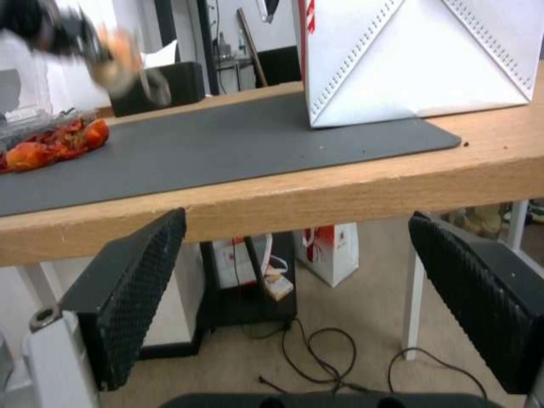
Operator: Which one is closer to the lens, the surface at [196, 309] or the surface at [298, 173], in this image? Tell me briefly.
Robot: the surface at [298, 173]
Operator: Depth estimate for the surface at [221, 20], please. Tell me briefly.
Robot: It's about 222.9 cm away.
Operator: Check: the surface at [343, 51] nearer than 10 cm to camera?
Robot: no
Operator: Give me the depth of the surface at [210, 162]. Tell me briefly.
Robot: It's 25.2 cm away.
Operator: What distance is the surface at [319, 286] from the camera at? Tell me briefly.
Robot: Its depth is about 134.0 cm.
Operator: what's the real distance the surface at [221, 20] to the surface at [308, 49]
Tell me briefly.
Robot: Estimated: 225.9 cm.
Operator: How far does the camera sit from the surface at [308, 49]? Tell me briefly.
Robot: Roughly 26.2 cm from the viewpoint.
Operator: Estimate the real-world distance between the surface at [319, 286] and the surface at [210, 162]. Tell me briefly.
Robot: Approximately 117.2 cm.
